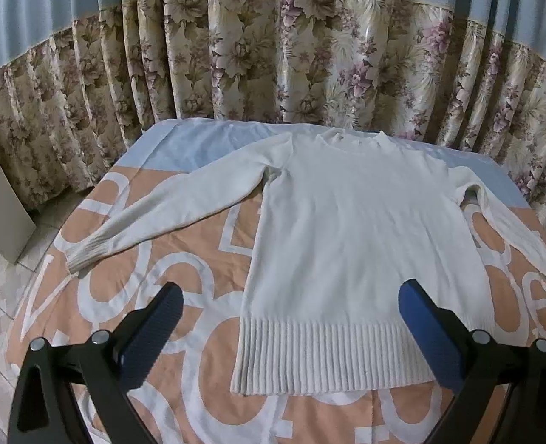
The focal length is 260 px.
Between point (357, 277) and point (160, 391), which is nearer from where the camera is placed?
point (160, 391)

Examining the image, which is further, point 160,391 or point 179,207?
point 179,207

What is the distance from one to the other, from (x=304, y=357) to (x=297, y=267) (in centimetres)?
12.1

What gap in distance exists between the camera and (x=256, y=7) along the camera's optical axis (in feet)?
1.980

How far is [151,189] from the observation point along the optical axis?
45.9 centimetres

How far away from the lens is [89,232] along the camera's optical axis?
376 mm

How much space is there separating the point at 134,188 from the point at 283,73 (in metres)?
0.555

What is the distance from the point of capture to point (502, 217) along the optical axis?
39.8 cm

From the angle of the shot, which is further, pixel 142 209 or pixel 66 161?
pixel 66 161

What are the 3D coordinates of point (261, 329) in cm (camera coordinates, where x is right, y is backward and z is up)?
(-1.5, -27.9, -12.2)

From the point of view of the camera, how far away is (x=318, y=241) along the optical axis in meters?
0.371

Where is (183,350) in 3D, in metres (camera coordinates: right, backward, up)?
(-0.104, -0.264, -0.148)

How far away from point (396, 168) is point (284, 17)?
52.6 cm

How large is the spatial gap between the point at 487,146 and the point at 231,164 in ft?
2.829

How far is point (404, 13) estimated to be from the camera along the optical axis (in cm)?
52.0

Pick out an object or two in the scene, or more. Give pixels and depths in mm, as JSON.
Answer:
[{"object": "white knitted sweater", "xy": [357, 232], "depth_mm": 382}]

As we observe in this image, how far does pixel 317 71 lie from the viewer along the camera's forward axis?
2.401ft

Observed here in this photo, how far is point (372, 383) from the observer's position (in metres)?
0.228
